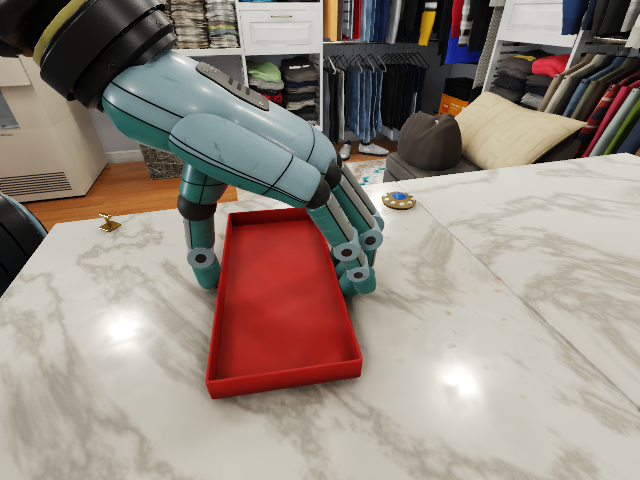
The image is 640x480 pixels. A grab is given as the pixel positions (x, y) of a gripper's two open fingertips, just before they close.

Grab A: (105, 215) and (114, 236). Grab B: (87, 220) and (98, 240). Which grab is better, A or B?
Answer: A

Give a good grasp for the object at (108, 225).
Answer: [[93, 229], [125, 220]]

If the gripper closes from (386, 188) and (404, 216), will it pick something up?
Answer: Yes

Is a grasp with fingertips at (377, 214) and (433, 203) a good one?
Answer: No

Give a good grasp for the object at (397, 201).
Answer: [[387, 189], [406, 215]]

